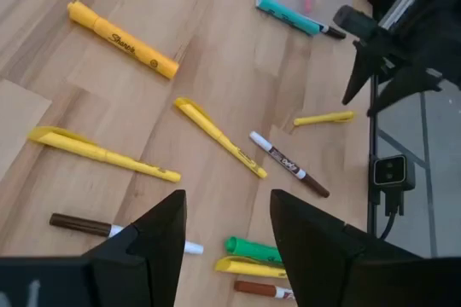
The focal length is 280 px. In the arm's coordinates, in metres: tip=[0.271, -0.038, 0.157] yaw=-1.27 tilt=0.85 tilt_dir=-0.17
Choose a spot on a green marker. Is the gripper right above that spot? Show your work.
Green marker: pixel (240, 247)
Spot straight below the gripper: (133, 239)
Offset right in the picture ≈ 0.105 m
Offset up in the picture ≈ -0.005 m
Picture right, in the arm's axes = (cos(yaw), sin(yaw)) = (cos(-1.27), sin(-1.27)) = (0.296, -0.955)
Picture up, in the arm's axes = (-sin(yaw), cos(yaw)) = (0.955, 0.296)
Move = offset right × picture right + offset up × picture up = 0.105 × (0.296, -0.955) + (-0.005) × (0.955, 0.296) = (0.026, -0.102) m
Goal = tip + move = (0.271, -0.038) + (0.026, -0.102) = (0.297, -0.140) m
Distance to move = √(0.026² + (-0.102)²) = 0.105 m
Lined up (within 0.02 m)? 0.105 ≥ 0.02, so no
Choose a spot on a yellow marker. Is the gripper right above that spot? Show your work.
Yellow marker: pixel (184, 103)
Spot straight below the gripper: (133, 239)
Offset right in the picture ≈ 0.038 m
Offset up in the picture ≈ 0.141 m
Picture right, in the arm's axes = (cos(yaw), sin(yaw)) = (cos(-1.27), sin(-1.27)) = (0.296, -0.955)
Picture up, in the arm's axes = (-sin(yaw), cos(yaw)) = (0.955, 0.296)
Move = offset right × picture right + offset up × picture up = 0.038 × (0.296, -0.955) + 0.141 × (0.955, 0.296) = (0.146, 0.005) m
Goal = tip + move = (0.271, -0.038) + (0.146, 0.005) = (0.417, -0.033) m
Distance to move = √(0.146² + 0.005²) = 0.146 m
Lined up (within 0.02 m)? 0.146 ≥ 0.02, so no
